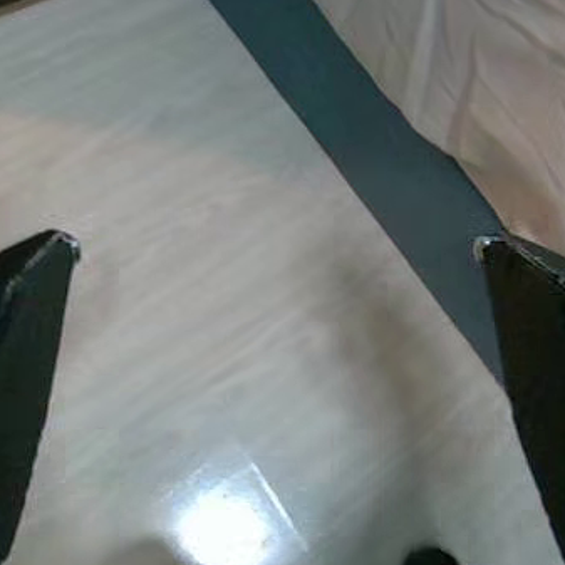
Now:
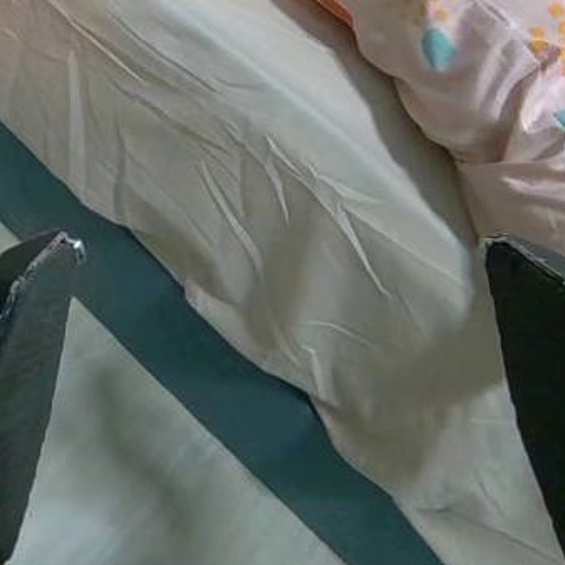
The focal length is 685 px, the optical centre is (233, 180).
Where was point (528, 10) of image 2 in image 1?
out of view
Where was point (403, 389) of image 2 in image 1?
out of view
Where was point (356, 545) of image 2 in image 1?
out of view
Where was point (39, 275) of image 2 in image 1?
on the gripper
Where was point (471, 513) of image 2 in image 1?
out of view
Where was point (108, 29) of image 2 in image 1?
out of view
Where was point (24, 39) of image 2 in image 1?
out of view
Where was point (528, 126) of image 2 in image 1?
out of view
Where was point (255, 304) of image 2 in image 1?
out of view
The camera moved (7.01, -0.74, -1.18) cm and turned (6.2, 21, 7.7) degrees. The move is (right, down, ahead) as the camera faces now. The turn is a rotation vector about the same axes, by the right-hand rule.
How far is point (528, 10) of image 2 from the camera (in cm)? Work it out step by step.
In image 1: out of view, so can't triangulate
Depth ≈ 43.5 cm
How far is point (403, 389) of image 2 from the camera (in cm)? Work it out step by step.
In image 1: out of view, so can't triangulate
Depth ≈ 52.9 cm
